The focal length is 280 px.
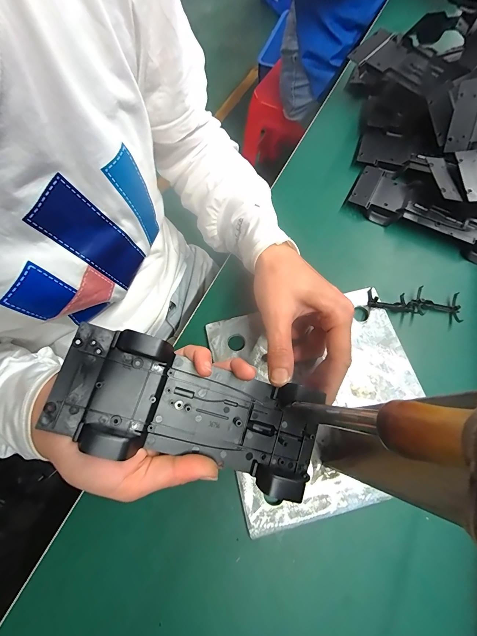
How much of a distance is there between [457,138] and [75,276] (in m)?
0.47

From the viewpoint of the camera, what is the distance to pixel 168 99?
265 mm

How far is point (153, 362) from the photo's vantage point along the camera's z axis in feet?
0.66

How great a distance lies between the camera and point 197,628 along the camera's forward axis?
1.274 feet

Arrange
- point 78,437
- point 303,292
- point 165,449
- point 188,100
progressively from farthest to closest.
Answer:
point 188,100, point 303,292, point 165,449, point 78,437

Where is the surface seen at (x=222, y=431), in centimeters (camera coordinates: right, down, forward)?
(-1.2, 8.5, 21.2)

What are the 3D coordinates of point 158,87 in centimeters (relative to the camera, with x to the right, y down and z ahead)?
(-7.2, -20.8, 25.4)

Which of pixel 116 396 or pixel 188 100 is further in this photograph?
pixel 188 100

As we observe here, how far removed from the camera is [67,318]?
0.31 metres

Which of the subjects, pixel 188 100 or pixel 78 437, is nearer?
pixel 78 437

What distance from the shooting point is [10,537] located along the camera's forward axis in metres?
0.68

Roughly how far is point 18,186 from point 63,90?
2.68 inches

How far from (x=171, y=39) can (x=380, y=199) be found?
28.1 cm

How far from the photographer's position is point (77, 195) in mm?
223

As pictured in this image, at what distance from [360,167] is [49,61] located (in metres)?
0.37

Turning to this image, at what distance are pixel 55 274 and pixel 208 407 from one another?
16.5 centimetres

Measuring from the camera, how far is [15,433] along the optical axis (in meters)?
0.20

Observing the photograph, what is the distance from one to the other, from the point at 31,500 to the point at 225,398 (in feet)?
2.78

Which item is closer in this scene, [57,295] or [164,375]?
[164,375]

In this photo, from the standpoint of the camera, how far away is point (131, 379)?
0.19 m

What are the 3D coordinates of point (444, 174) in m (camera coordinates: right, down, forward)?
(0.246, -0.172, 0.337)

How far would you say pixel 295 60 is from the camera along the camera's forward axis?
72.9 centimetres

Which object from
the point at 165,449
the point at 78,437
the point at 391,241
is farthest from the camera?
the point at 391,241
